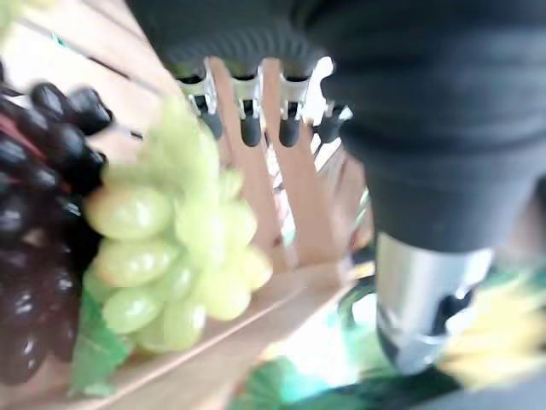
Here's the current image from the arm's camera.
**Question:** Find the distance between the spot at x=84, y=138 and the camera. Answer in a sentence.
**Answer:** Seen from the camera, the spot at x=84, y=138 lies at a depth of 5.4 inches.

**Question:** Find the distance between the spot at x=286, y=81 and the camera. Answer in a sentence.
**Answer:** Seen from the camera, the spot at x=286, y=81 lies at a depth of 5.8 inches.

**Question:** Find the distance between the spot at x=323, y=42 and the camera. Answer in a sentence.
**Answer:** Seen from the camera, the spot at x=323, y=42 lies at a depth of 2.5 inches.

**Question:** Find the distance between the spot at x=125, y=231 and the camera. Answer in a sentence.
**Answer:** Seen from the camera, the spot at x=125, y=231 lies at a depth of 4.4 inches.

**Question:** Find the distance between the spot at x=188, y=127 and the camera. Answer in a sentence.
**Answer:** Seen from the camera, the spot at x=188, y=127 lies at a depth of 5.1 inches.

**Question:** Find the distance between the spot at x=285, y=19 and the camera. Answer in a sentence.
**Answer:** Seen from the camera, the spot at x=285, y=19 lies at a depth of 3.0 inches.

